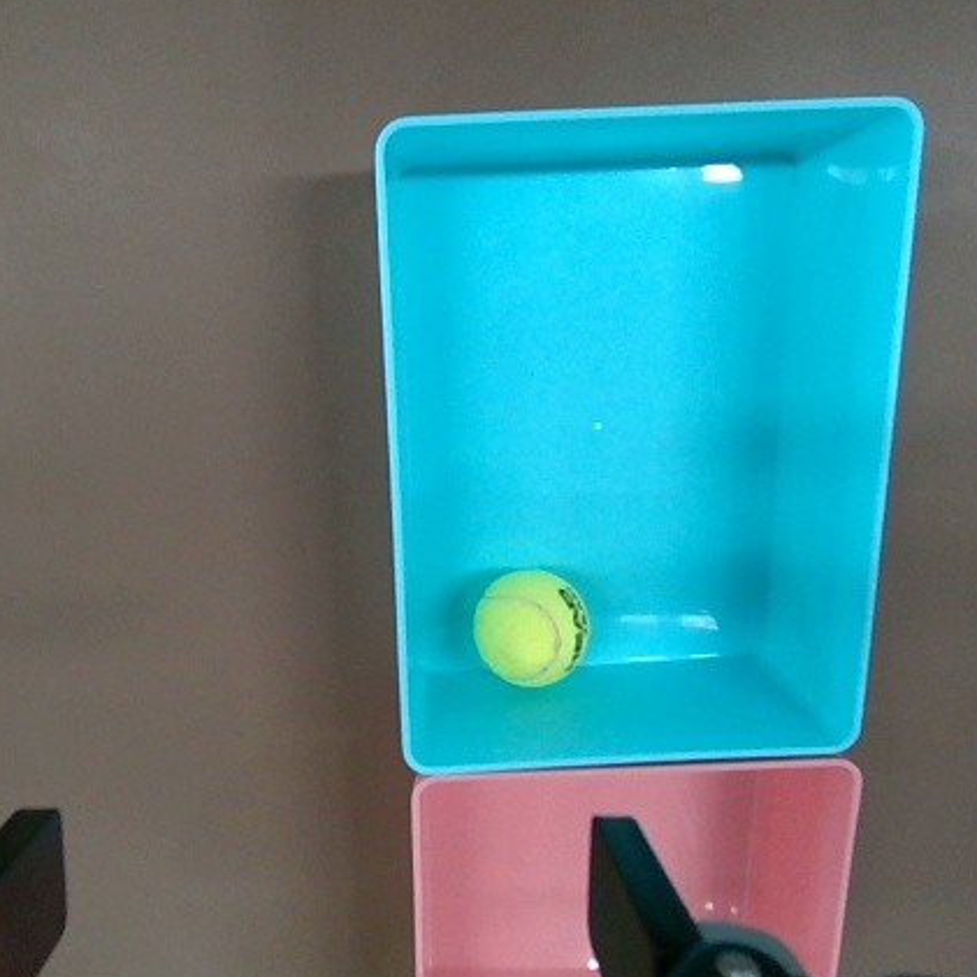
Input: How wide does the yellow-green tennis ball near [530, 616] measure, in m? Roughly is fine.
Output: Approximately 0.07 meters
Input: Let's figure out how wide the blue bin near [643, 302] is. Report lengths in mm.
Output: Approximately 259 millimeters
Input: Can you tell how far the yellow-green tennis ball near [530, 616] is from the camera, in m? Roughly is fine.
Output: Approximately 0.50 meters
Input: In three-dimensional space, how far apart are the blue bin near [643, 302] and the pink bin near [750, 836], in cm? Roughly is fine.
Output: Approximately 36 centimeters
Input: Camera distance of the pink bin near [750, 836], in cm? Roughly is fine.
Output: Approximately 60 centimeters
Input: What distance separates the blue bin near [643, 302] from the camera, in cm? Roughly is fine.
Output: Approximately 51 centimeters
